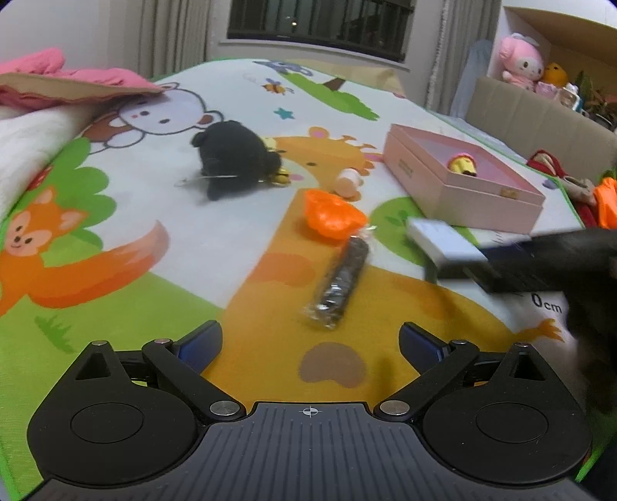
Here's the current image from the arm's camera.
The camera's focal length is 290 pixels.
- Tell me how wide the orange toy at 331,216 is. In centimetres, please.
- Maybe 3.8 cm.
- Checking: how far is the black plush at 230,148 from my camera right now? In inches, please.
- About 10.7 in from the camera.
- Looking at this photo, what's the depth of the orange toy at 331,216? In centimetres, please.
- 24.8 cm or so.
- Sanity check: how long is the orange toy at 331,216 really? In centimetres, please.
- That's around 5.4 cm.
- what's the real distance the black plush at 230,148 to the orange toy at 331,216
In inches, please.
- Somewhere around 4.9 in.
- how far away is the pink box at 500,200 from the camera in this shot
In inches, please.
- It's about 11.9 in away.
